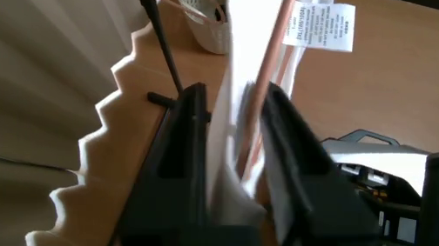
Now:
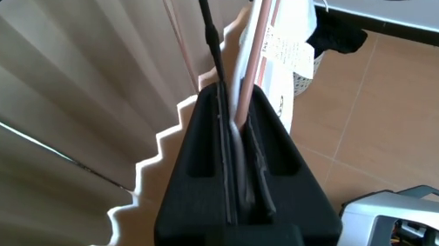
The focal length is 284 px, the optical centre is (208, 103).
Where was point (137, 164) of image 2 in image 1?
[79, 141]
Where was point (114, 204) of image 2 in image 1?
[56, 186]
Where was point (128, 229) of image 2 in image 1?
[75, 209]
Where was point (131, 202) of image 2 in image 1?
[76, 183]
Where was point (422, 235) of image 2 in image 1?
[358, 172]
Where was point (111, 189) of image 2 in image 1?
[51, 175]
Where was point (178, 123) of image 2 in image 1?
[117, 89]
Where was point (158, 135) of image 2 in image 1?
[97, 105]
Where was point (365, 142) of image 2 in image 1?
[307, 93]
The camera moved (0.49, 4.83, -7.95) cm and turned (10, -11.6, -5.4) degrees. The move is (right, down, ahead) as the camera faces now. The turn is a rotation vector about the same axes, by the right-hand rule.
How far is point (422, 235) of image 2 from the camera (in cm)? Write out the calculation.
Match in image 1: (358, 172)
Lens distortion: small
Without the rotation = (358, 172) rotated by (-10, 11.6, 5.4) degrees = (445, 263)
Shift in y = 263 - 235 = 28 px
Pixels from centre = 263 - 103 = 160 px
Depth = (focal length × move down - pixels from centre × move ahead) / shift = (284 × 4.83 - 160 × (-7.95)) / 28 = (1371.72 - (-1272)) / 28 = 2643.72 / 28 = 94.4 cm
